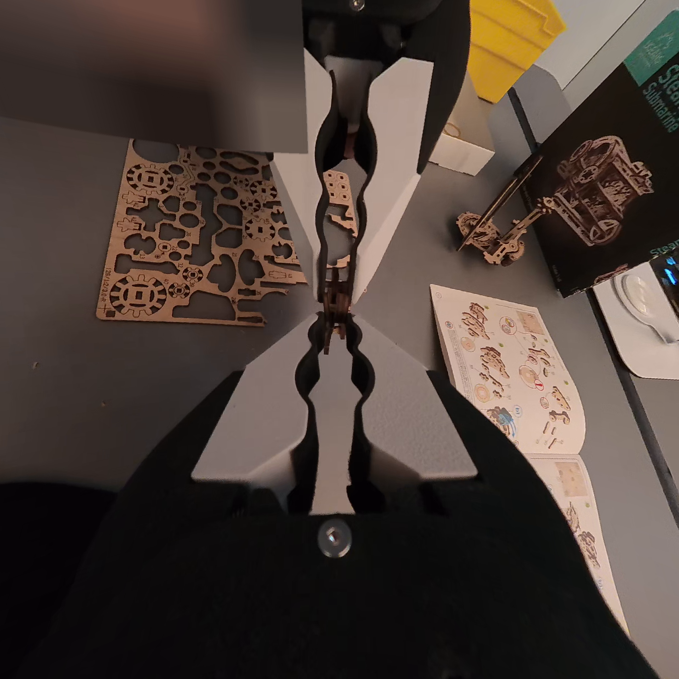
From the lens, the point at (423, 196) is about 319 mm away.
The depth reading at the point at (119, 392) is 163 mm.
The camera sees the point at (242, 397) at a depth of 85 mm.
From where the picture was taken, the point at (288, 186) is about 124 mm away.
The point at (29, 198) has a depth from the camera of 182 mm.
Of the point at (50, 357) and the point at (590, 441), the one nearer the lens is the point at (50, 357).
